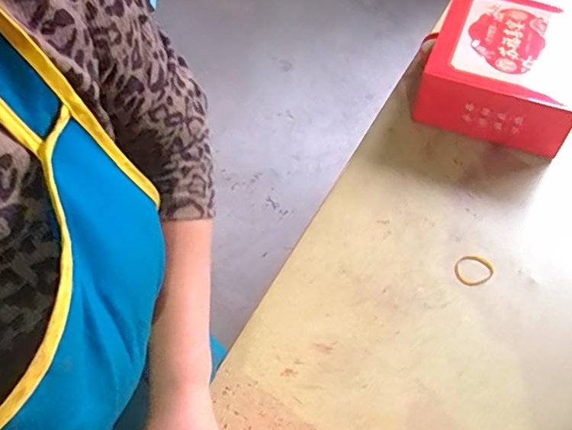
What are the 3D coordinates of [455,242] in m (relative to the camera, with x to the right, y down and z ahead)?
(0.272, 0.044, 0.779)

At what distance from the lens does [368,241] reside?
2.629ft

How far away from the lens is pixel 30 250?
0.237 meters

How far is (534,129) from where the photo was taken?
0.848 metres

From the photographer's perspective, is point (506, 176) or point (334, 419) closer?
point (334, 419)

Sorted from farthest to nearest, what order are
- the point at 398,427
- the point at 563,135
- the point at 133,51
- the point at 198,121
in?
the point at 563,135 → the point at 398,427 → the point at 198,121 → the point at 133,51

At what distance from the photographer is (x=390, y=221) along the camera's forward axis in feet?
2.684

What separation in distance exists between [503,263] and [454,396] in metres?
0.233

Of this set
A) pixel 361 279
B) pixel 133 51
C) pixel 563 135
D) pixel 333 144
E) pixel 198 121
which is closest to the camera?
pixel 133 51

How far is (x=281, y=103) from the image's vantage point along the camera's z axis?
2111mm

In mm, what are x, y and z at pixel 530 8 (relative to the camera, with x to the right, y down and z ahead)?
(504, -426, 994)

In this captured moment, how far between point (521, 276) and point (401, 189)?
0.802ft

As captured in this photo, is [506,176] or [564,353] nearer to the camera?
[564,353]

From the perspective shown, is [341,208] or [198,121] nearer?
[198,121]

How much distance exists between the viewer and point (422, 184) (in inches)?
34.27

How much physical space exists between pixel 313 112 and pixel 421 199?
4.170 ft

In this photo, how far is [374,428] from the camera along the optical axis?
2.028 feet

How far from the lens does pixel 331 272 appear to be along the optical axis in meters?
0.765

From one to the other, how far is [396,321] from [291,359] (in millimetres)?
159

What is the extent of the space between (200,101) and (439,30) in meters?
0.764

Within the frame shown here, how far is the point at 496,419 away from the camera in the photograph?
626 mm

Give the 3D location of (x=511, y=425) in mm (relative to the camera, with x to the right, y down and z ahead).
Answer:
(295, 275, 623)

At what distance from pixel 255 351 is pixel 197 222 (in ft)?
1.104
